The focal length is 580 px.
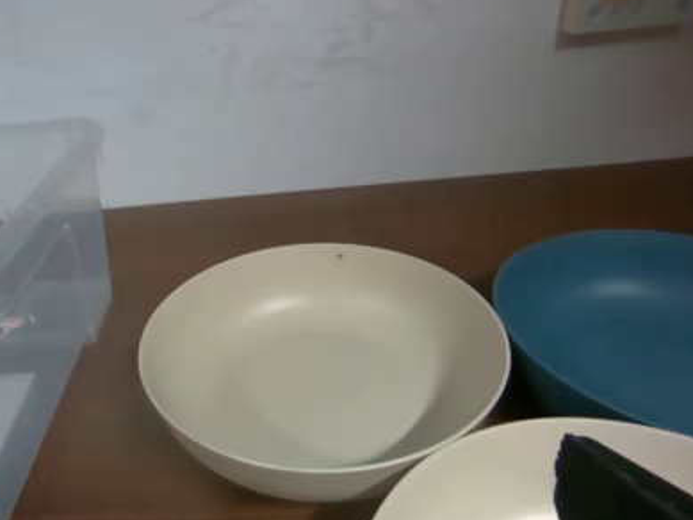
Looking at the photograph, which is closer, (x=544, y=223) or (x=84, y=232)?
(x=84, y=232)

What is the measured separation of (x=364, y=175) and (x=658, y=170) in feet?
0.994

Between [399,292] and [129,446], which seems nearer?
[129,446]

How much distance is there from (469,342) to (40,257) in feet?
0.793

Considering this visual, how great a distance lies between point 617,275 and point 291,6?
0.355 m

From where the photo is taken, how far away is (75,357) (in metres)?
0.369

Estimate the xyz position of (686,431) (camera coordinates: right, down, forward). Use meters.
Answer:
(0.177, 0.091, 0.336)

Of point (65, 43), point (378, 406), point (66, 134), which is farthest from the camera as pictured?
point (65, 43)

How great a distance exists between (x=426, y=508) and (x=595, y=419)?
0.277 ft

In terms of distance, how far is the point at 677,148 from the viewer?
68.1 centimetres

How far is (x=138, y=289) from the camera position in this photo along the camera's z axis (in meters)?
0.449

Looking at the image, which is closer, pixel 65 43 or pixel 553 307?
pixel 553 307

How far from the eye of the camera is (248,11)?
0.527 meters

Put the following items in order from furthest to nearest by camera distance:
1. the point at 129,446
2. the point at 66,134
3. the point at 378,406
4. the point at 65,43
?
the point at 65,43 → the point at 66,134 → the point at 378,406 → the point at 129,446

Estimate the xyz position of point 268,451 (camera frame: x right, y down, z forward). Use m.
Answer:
(-0.043, 0.103, 0.308)

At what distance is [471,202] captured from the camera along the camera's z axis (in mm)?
590

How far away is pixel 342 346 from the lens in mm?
388

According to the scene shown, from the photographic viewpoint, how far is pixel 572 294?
423 mm

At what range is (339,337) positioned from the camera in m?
0.395

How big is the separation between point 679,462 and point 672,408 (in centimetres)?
10.7

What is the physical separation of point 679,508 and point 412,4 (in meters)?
0.550

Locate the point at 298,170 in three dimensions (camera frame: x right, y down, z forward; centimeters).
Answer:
(-5.2, -9.5, 61.1)

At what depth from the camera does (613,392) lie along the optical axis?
1.181 ft
